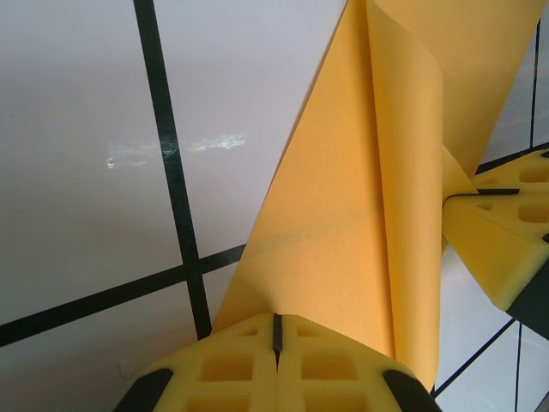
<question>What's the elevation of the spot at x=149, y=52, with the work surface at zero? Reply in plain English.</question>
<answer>The spot at x=149, y=52 is 0 mm above the work surface.</answer>
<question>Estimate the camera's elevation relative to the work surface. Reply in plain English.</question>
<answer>The lens's height over the work surface is 73 mm.</answer>
